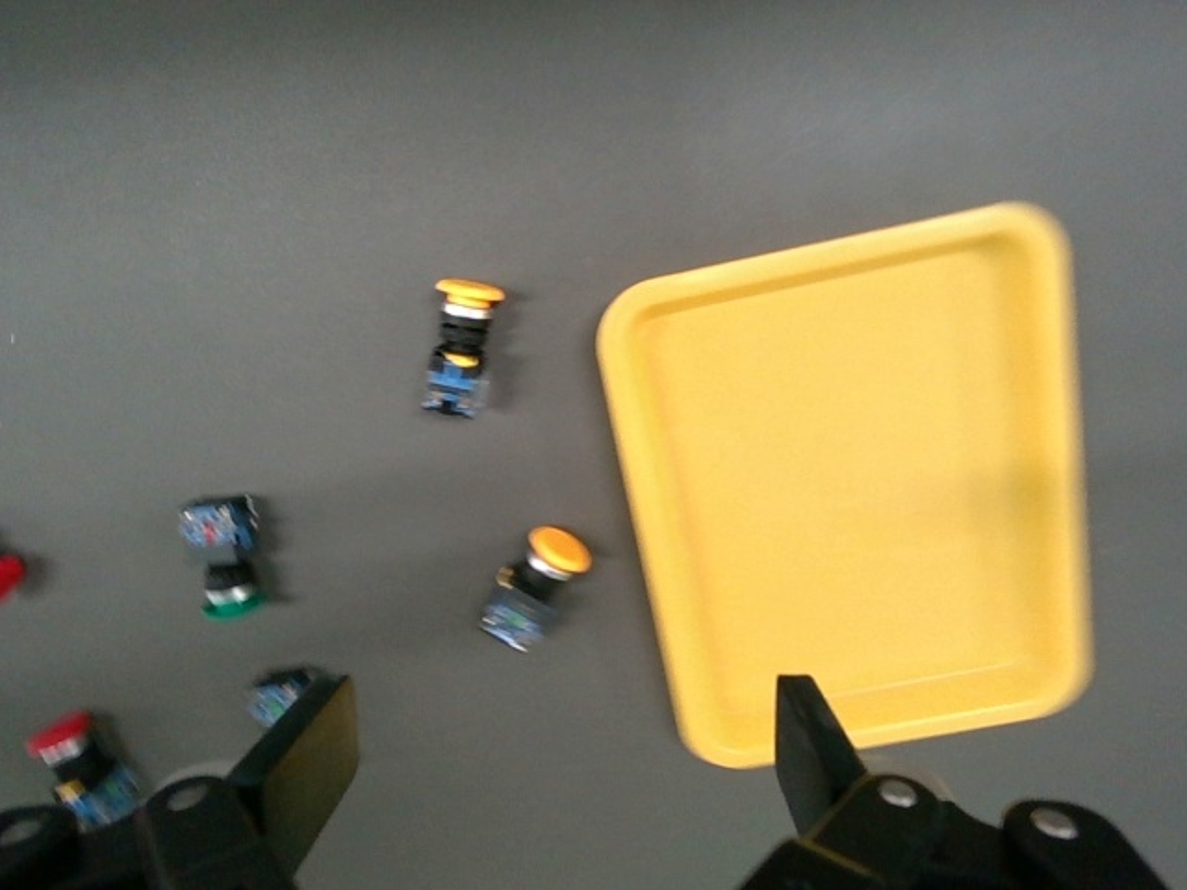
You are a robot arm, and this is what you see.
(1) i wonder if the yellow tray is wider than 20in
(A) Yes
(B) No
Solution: (B)
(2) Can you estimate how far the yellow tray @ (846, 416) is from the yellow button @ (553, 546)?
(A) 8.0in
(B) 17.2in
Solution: (A)
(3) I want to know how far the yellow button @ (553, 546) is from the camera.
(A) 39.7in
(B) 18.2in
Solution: (B)
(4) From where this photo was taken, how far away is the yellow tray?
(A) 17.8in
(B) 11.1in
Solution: (A)
